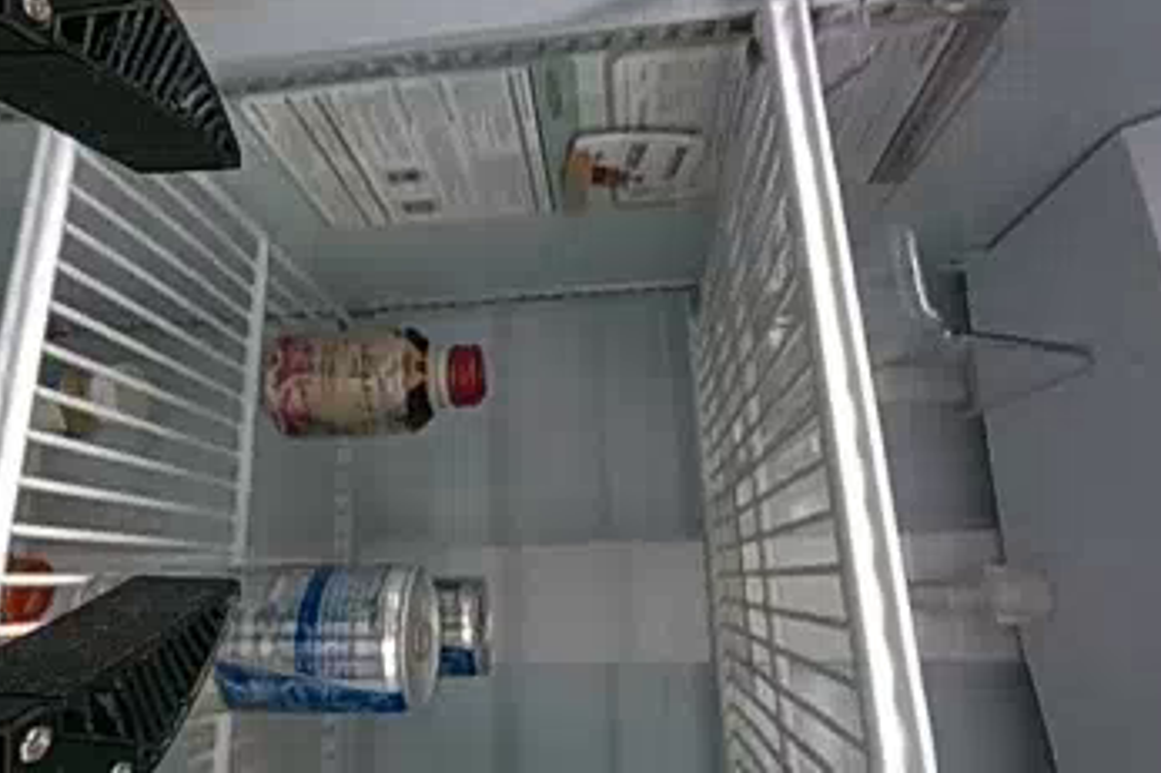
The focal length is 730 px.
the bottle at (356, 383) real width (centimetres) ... 6.2
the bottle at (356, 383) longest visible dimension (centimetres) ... 13.3
